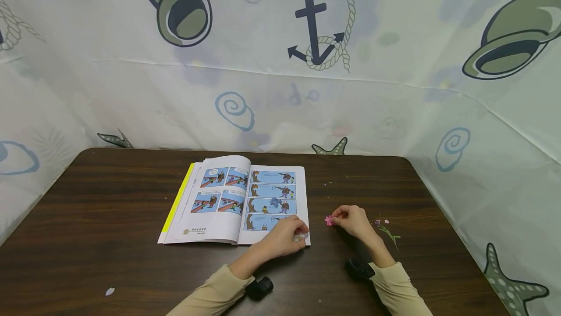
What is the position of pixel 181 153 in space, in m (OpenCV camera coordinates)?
(-0.331, -0.019, 0.661)

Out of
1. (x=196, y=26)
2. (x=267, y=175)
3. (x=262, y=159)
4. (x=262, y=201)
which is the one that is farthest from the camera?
(x=262, y=159)

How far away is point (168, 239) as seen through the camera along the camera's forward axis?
441mm

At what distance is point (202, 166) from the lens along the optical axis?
1.891 feet

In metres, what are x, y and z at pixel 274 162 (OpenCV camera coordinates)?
(-0.040, 0.013, 0.650)

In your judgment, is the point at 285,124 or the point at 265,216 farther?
the point at 285,124

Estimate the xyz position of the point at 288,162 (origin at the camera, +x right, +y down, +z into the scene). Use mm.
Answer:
(4, 14, 661)

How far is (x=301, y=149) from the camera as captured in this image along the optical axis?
686 mm

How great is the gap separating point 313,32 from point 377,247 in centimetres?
49.6

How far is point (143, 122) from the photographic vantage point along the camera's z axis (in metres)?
0.597

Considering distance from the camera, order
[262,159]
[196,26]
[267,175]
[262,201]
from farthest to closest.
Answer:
[262,159] > [267,175] > [262,201] > [196,26]

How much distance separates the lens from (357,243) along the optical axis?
49.6cm

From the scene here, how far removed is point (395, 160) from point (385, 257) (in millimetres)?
436

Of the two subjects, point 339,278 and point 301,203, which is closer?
point 339,278

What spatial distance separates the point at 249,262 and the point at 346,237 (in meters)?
0.257

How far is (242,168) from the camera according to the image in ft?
1.819

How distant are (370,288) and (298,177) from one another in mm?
314

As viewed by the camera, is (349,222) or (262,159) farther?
(262,159)

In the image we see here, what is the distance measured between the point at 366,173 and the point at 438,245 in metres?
0.265

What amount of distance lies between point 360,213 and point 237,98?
43.2cm

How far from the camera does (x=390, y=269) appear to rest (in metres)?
0.386

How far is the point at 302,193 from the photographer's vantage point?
0.556m

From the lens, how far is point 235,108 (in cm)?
56.4
